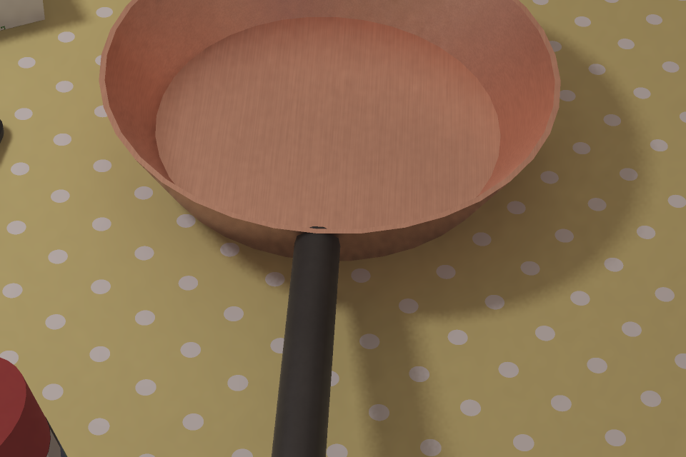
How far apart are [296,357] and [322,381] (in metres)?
0.02

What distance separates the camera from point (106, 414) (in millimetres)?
757

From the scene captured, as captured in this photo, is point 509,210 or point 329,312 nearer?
point 329,312

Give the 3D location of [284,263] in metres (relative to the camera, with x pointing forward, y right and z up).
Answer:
(0.826, -0.029, -0.018)

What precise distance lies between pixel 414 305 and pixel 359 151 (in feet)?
0.35

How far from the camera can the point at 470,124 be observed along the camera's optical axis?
89.6 centimetres

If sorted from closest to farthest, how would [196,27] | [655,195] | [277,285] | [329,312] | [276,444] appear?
[276,444], [329,312], [277,285], [655,195], [196,27]

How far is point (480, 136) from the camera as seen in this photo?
890mm

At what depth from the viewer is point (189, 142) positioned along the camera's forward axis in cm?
87.8

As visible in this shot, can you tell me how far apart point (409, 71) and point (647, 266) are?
0.18 meters

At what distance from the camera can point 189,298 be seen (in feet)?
2.65

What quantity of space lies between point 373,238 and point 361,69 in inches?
6.34

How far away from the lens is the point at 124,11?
888mm

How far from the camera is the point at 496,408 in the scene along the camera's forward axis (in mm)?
767

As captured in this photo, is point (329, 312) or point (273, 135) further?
point (273, 135)

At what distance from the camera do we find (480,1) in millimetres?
922

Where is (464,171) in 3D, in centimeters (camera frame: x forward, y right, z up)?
(87.0, 6.4, 3.0)
